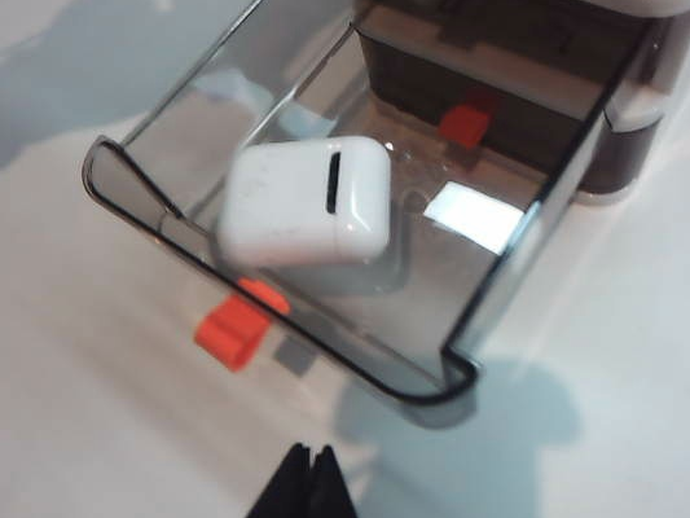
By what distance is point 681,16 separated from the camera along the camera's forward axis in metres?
0.166

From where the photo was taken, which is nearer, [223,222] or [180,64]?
[223,222]

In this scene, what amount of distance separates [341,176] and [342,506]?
11.9 cm

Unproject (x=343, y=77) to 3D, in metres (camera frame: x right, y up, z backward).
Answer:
(-0.001, 0.095, -0.304)

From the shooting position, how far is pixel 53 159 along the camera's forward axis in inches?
12.49

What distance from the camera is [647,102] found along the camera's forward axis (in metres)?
0.194

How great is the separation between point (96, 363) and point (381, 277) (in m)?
0.126

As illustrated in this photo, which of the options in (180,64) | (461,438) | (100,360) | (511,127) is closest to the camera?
(461,438)

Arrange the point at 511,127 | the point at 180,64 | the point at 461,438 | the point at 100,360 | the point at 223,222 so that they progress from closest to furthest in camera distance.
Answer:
1. the point at 223,222
2. the point at 461,438
3. the point at 511,127
4. the point at 100,360
5. the point at 180,64

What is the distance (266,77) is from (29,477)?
18.0 cm

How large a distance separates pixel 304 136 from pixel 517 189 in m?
0.106

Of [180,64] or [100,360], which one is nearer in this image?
[100,360]

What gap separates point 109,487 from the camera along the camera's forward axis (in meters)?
0.231

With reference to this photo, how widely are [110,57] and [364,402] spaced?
0.832 feet

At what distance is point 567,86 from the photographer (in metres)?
0.204

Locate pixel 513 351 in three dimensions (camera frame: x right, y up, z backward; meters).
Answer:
(0.064, -0.035, -0.223)

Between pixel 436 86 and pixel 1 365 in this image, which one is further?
pixel 1 365

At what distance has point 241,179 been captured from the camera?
0.640 ft

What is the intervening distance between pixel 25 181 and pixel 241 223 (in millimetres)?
187

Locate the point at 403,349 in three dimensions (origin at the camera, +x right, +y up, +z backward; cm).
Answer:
(2.3, -3.5, -23.2)

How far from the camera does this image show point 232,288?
15.3 centimetres

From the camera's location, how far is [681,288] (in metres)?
0.221

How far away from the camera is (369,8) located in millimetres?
237
